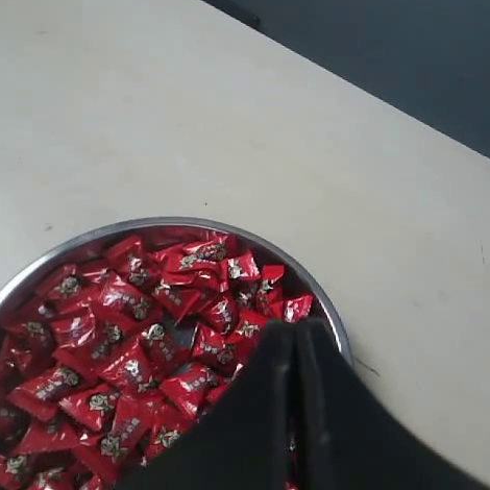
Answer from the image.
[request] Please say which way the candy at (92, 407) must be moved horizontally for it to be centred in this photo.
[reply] right
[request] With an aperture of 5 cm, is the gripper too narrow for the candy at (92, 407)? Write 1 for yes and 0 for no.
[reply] 0
